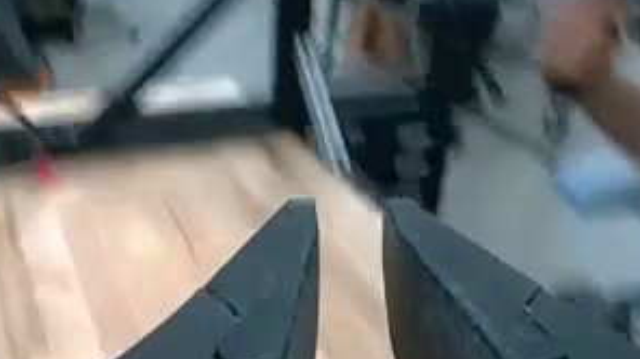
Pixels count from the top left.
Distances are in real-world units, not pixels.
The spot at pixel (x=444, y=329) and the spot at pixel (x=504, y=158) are 296 centimetres apart.
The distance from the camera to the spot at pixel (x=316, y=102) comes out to 78 centimetres.
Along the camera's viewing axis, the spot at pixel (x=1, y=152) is 68 centimetres out.
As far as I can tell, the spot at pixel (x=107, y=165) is 71 centimetres from the camera.
